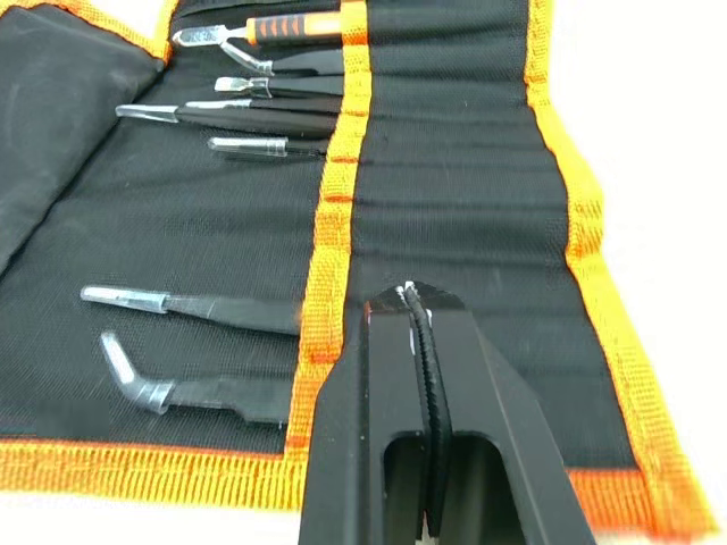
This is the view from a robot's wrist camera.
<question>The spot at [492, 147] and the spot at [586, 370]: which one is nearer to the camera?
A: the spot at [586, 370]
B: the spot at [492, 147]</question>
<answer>A</answer>
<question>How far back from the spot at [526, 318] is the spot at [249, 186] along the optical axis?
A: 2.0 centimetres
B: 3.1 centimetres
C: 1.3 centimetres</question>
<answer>B</answer>
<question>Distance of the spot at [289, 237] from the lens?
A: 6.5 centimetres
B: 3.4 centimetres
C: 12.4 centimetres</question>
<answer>C</answer>
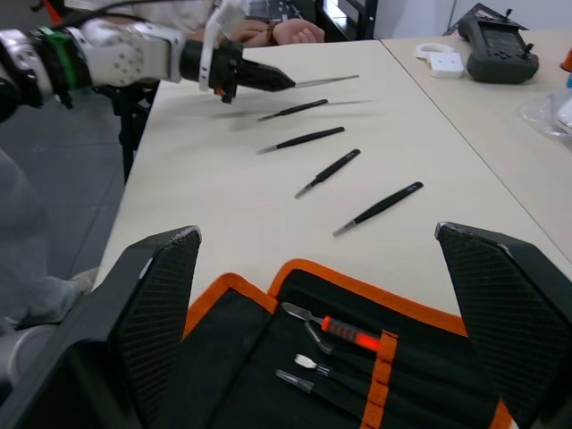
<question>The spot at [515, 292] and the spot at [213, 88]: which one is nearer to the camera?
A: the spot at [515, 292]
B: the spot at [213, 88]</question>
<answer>A</answer>
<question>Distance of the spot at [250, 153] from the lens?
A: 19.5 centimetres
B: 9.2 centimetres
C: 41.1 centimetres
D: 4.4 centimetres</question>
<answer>C</answer>
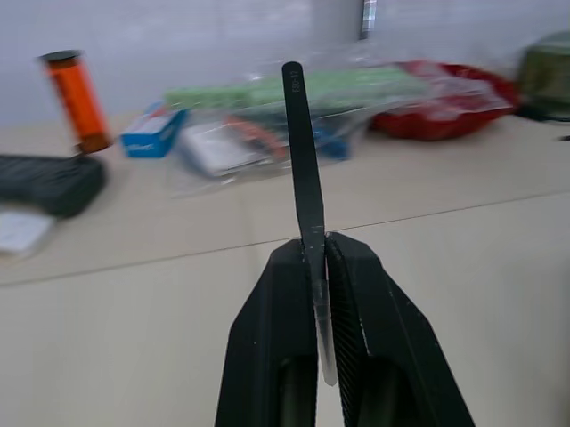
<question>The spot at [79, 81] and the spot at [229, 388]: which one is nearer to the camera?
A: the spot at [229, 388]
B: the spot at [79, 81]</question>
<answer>A</answer>
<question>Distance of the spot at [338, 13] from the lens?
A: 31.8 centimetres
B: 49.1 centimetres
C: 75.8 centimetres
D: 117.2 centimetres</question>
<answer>C</answer>
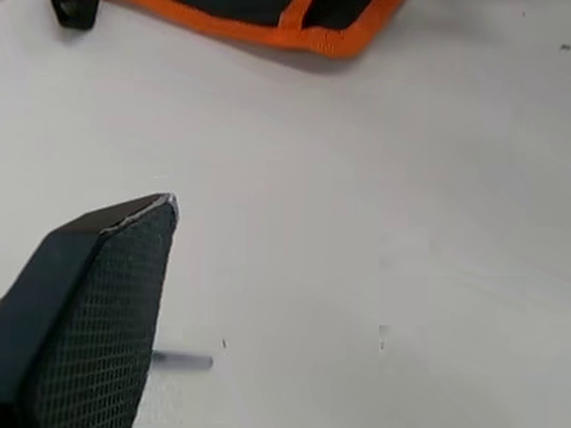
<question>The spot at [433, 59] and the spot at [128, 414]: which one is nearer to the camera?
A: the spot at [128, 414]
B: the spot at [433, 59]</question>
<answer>A</answer>
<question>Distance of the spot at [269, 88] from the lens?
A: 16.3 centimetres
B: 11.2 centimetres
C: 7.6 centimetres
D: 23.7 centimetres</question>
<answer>D</answer>
